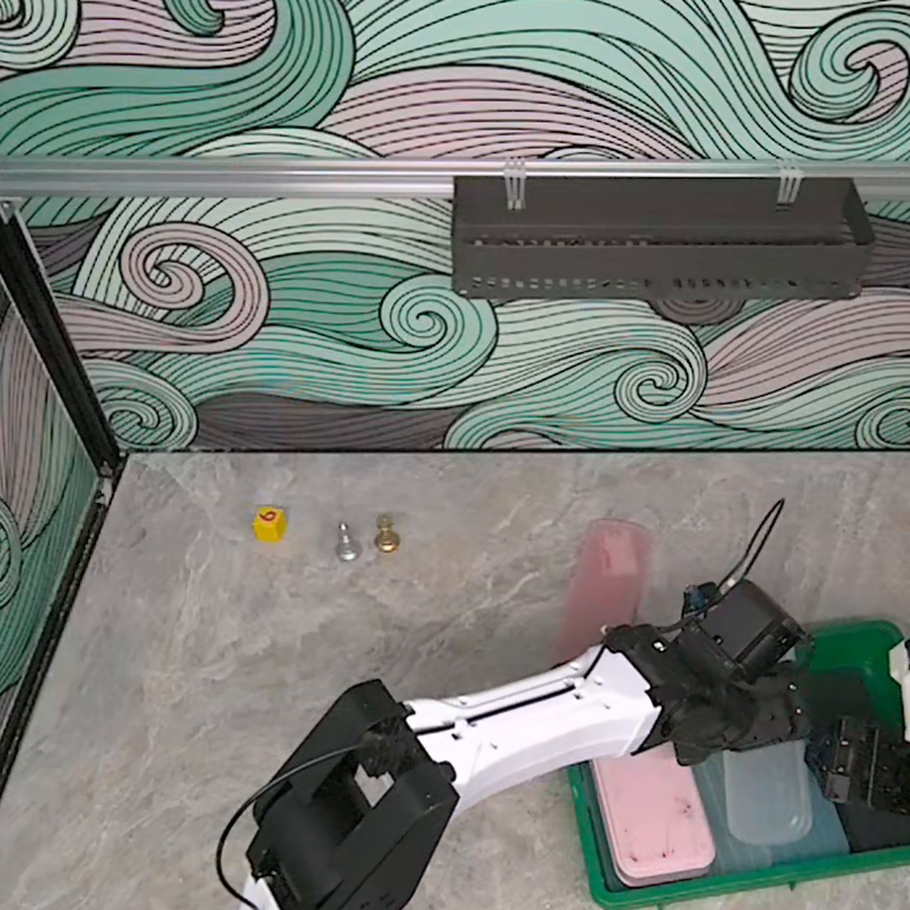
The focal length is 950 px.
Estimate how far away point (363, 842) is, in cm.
51.3
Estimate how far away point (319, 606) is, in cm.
109.2
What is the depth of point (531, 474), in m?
1.23
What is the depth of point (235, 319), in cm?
113.0
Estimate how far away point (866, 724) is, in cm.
75.8
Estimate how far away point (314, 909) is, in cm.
52.0
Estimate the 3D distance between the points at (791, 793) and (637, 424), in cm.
56.2
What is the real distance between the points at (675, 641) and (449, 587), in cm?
43.4
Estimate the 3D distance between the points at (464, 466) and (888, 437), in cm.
56.5
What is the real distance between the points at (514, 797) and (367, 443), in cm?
53.6
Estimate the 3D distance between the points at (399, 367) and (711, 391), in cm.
39.5
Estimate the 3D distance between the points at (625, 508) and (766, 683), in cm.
42.7
